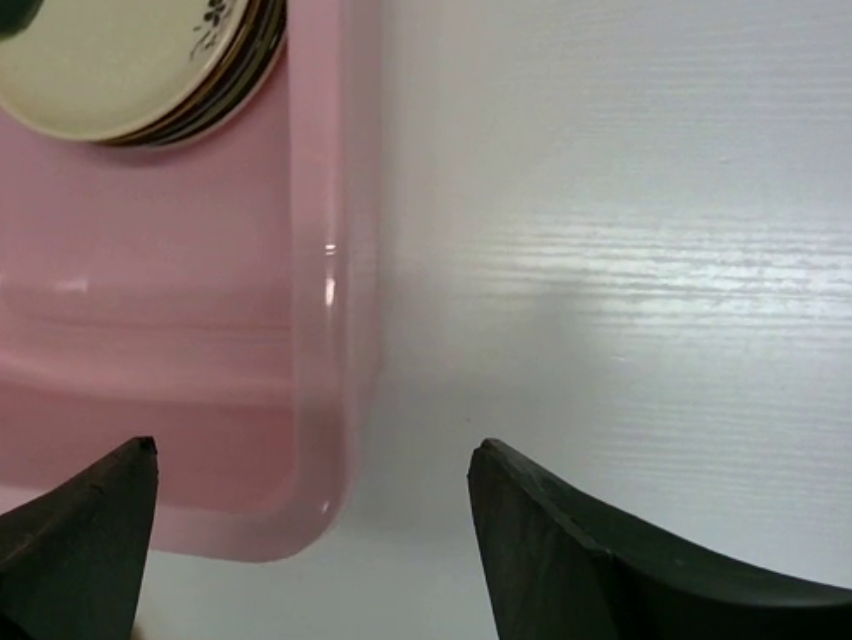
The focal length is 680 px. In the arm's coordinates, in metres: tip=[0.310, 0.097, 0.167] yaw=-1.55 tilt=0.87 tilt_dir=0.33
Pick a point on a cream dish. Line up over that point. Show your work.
Cream dish: pixel (114, 19)
Going straight down, the gripper lands at: (446, 385)
Error right in the image ≈ -0.135 m
Error up in the image ≈ 0.163 m
Image right, in the arm's axes = (cos(yaw), sin(yaw)) = (cos(-1.55), sin(-1.55)) = (0.021, -1.000)
Image up, in the arm's axes = (-sin(yaw), cos(yaw)) = (1.000, 0.021)
Move = error right · image right + error up · image up = -0.135 · (0.021, -1.000) + 0.163 · (1.000, 0.021) = (0.160, 0.138) m
Target = tip + move = (0.310, 0.097) + (0.160, 0.138) = (0.470, 0.235) m
Distance to move = √(0.160² + 0.138²) = 0.211 m
Lined up before the move (within 0.02 m)? 0.211 ≥ 0.02, so no
